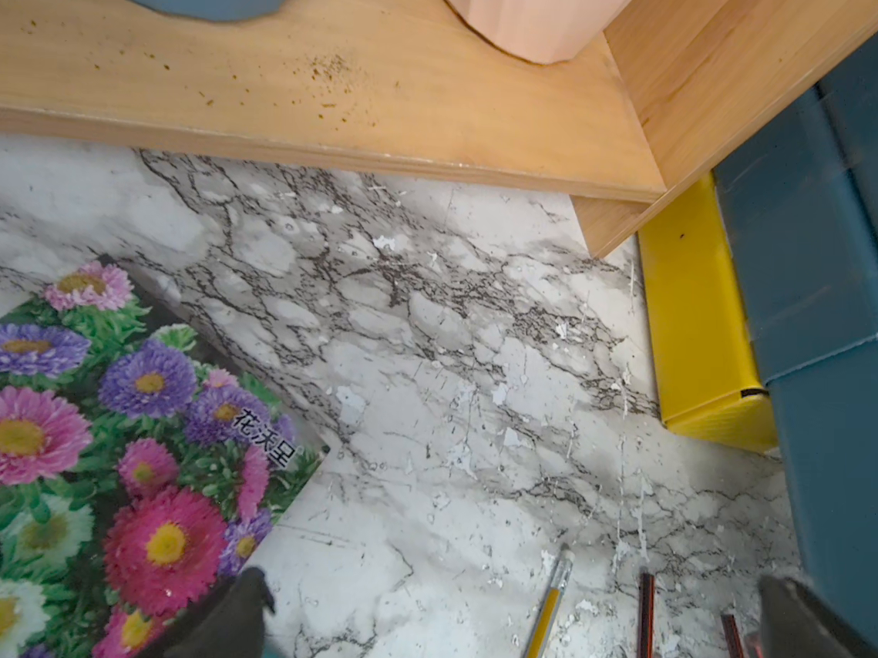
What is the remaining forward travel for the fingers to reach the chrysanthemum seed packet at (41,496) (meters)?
0.055
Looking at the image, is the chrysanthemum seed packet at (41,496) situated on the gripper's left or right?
left
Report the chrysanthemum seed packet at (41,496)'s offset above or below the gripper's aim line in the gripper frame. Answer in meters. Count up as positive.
-0.031
